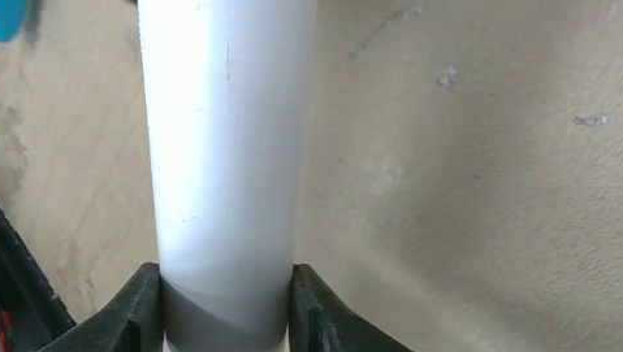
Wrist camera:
more distant: point <319, 244> or point <33, 334>: point <33, 334>
point <254, 30> camera range (inches): 3.9
point <269, 346> depth (from camera) (inches): 5.3
real distance point <468, 326> to point <319, 244> (inches): 2.2
depth to point <414, 314> (inches): 6.8
measured depth of point <468, 326> (inches): 6.4
point <155, 321> depth from viewpoint (inches): 4.6
